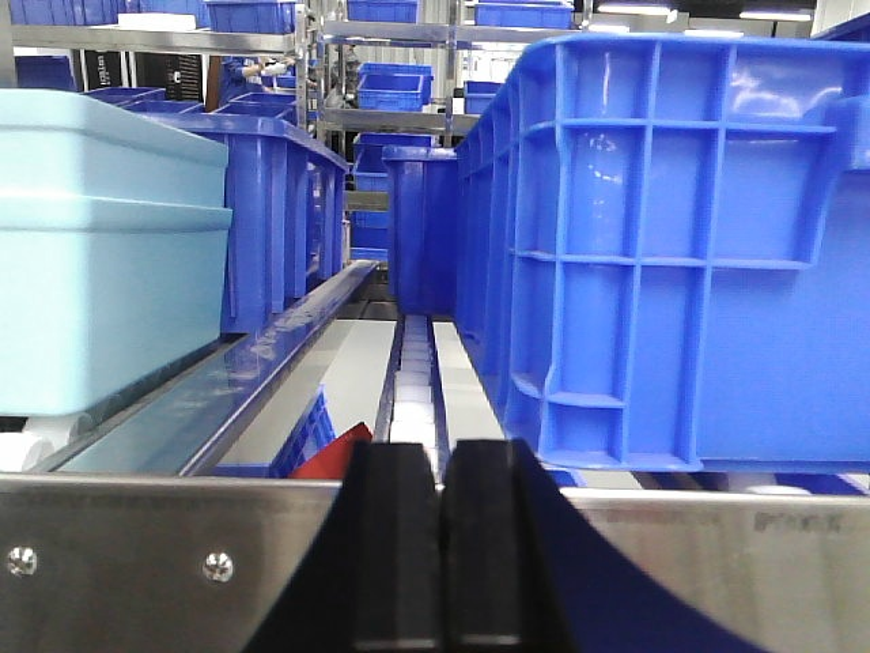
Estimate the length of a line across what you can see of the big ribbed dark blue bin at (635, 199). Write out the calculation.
Actual span: about 16.9 cm
Opposite edges: (632, 469), (637, 34)
Apparent span = sqrt((637 - 632)^2 + (469 - 34)^2) = 435 px
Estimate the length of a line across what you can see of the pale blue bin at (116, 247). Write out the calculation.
Actual span: about 14.2 cm
Opposite edges: (116, 108), (116, 392)
Apparent span = 392 - 108 = 284 px
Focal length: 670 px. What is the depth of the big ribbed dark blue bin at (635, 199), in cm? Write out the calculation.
Depth = focal length * actual span / apparent span = 670 * 16.9 / 435 = 26.0 cm
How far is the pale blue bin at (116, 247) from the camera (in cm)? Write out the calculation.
Depth = focal length * actual span / apparent span = 670 * 14.2 / 284 = 33.5 cm
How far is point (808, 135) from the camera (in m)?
0.256
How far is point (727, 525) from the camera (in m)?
0.210
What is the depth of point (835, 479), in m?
0.296
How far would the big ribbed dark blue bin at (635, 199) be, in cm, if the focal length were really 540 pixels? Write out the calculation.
Depth = focal length * actual span / apparent span = 540 * 16.9 / 435 = 21.0 cm
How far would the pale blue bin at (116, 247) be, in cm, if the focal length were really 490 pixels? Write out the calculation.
Depth = focal length * actual span / apparent span = 490 * 14.2 / 284 = 24.5 cm
